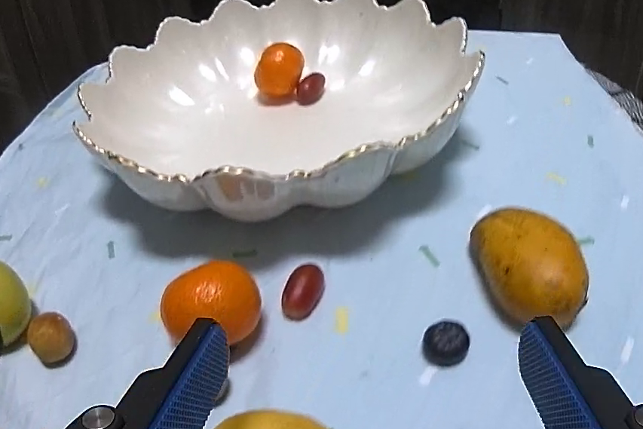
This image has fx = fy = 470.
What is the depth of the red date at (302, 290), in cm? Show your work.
True size ≈ 3.0 cm
Edge pixels: (289, 318), (316, 264)
Apparent size = √((316 - 289)² + (318 - 264)²) = 60 px
Depth = focal length × true size / apparent size = 470 × 3.0 / 60 = 23.5 cm
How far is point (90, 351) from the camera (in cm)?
19.6
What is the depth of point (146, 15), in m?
0.719
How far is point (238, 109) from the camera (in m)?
0.362
